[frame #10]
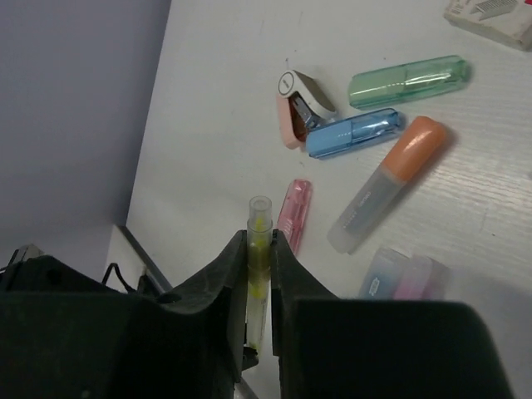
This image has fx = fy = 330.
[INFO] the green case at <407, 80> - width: 2.6 cm
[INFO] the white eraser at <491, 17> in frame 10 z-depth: 18.6 cm
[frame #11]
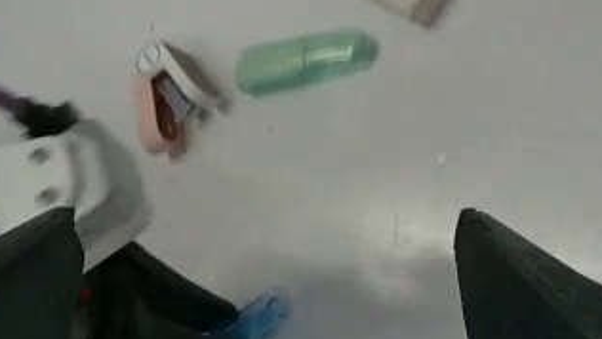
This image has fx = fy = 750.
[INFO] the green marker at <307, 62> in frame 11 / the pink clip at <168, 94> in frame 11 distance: 9.5 cm
